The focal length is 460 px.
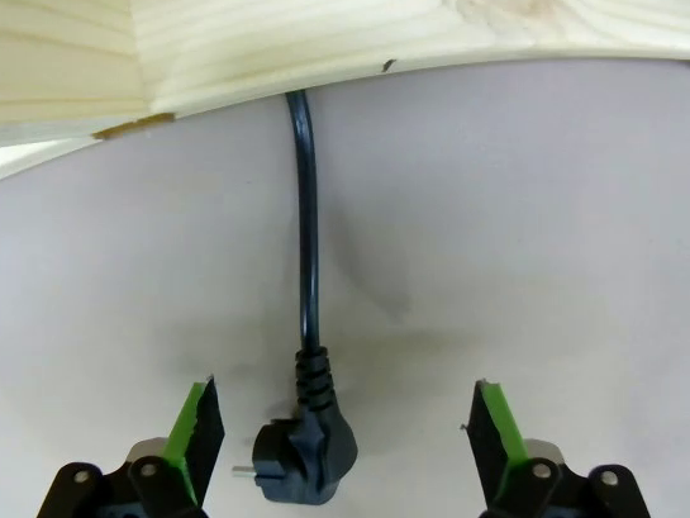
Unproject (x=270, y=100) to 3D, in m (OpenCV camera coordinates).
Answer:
(-0.027, -0.057, 0.158)

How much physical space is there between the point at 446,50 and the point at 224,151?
10.0 cm

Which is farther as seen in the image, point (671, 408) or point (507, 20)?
point (671, 408)

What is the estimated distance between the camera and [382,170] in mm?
164

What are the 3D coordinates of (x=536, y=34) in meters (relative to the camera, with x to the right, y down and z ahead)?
(0.041, -0.048, 0.085)

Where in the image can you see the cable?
(307,217)

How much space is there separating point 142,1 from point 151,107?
1.00 inches

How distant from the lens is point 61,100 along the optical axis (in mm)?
64

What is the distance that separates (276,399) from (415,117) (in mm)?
128

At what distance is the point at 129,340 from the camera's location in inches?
7.31

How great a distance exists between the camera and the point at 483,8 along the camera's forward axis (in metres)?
0.084

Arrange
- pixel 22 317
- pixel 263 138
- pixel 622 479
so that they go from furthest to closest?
pixel 22 317, pixel 263 138, pixel 622 479

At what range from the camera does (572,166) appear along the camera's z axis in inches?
6.32

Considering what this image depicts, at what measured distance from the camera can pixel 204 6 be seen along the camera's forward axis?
0.285 feet

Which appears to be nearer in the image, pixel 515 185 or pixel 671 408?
pixel 515 185

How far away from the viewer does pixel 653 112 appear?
0.152 m

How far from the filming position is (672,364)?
0.182 m

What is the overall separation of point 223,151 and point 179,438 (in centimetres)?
10.4
